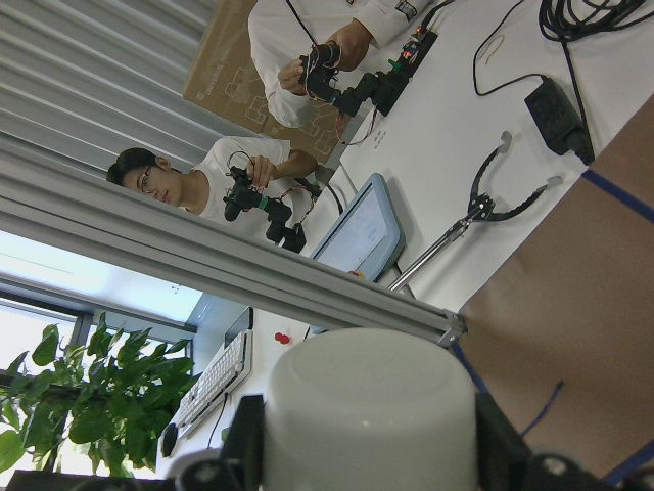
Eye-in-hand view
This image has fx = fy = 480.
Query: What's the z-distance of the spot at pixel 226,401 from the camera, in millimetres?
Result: 1172 mm
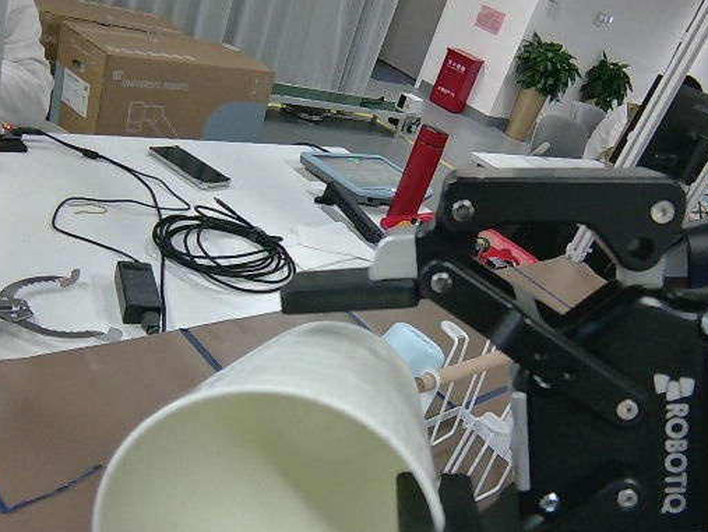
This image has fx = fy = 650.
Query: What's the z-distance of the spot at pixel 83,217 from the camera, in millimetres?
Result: 1033 mm
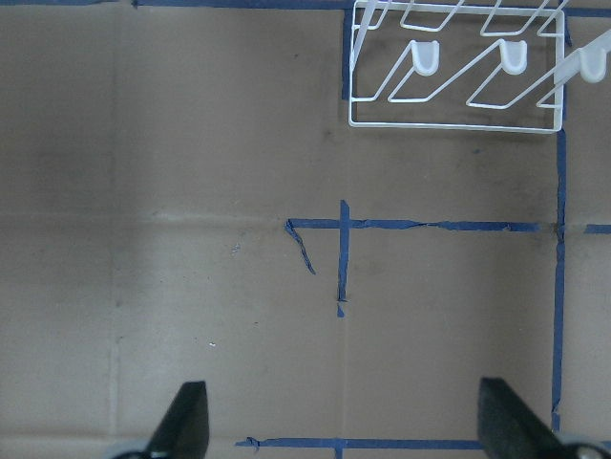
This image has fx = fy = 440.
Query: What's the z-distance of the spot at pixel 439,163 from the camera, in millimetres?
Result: 488 mm
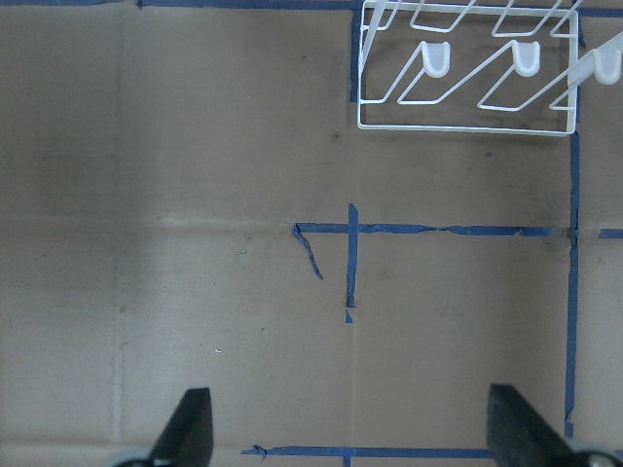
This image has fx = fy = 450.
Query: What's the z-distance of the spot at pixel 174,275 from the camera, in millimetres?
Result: 485 mm
